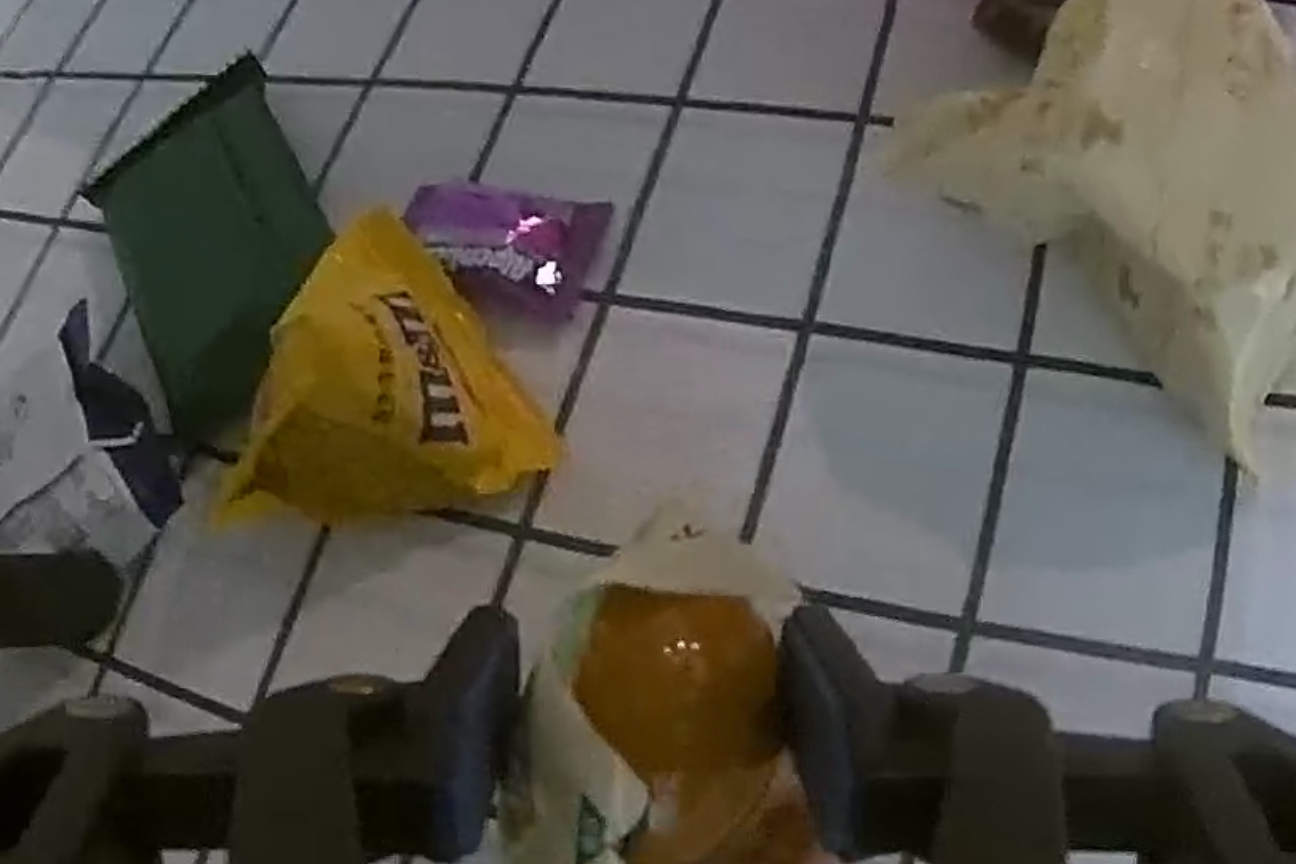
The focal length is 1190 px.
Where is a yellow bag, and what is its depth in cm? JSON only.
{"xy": [389, 401], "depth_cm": 18.3}
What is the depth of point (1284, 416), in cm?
17.8
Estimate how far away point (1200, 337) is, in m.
0.163
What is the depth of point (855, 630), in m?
0.181
